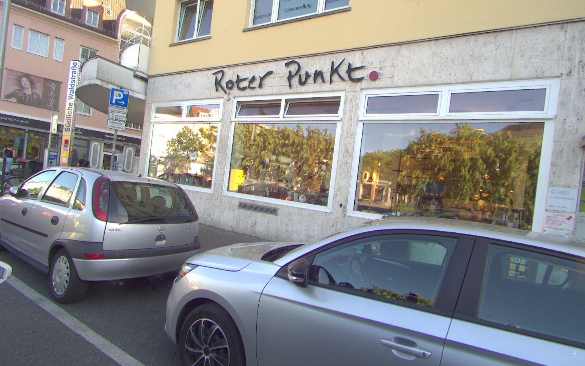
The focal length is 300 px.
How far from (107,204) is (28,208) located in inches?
49.0

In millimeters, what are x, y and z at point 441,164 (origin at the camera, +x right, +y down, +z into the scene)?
(7850, -1382, 15989)

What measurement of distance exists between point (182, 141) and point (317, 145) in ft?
17.6

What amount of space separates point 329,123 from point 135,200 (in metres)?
4.30

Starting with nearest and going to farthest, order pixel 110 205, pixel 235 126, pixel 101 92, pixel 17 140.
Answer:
1. pixel 110 205
2. pixel 235 126
3. pixel 101 92
4. pixel 17 140

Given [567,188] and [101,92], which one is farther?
[101,92]

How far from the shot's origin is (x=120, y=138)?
25028mm

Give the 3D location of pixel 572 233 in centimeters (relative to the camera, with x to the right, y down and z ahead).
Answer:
(425, 63, 459)

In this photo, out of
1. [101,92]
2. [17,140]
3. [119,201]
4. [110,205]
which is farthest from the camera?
[17,140]

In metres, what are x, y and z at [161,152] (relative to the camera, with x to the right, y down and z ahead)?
(-4.60, -1.31, 10.47)

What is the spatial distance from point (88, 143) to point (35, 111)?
12.1ft

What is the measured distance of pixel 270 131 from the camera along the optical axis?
50.1ft

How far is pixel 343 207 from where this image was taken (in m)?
6.45

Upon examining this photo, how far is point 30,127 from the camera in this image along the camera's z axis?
21.5 meters

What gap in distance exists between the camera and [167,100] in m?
9.68

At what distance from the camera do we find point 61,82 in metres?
22.4

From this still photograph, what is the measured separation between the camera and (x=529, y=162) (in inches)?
284

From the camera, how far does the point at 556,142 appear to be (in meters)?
4.73

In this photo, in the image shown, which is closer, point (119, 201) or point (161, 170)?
point (119, 201)

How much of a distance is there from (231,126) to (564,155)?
701 cm

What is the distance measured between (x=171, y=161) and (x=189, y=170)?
2.27 m

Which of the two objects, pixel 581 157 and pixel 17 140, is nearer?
pixel 581 157

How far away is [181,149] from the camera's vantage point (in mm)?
11268
